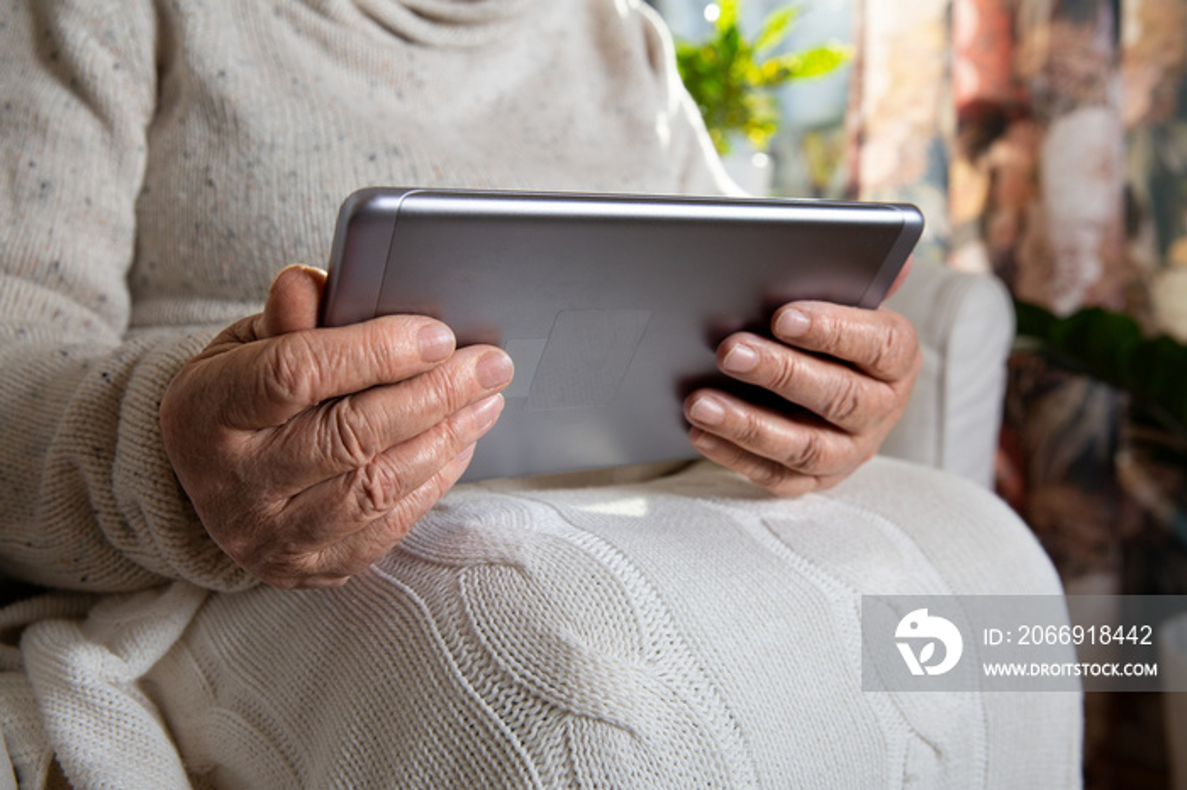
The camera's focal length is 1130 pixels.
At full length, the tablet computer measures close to 23.5 cm.
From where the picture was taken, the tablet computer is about 45.9 cm away.
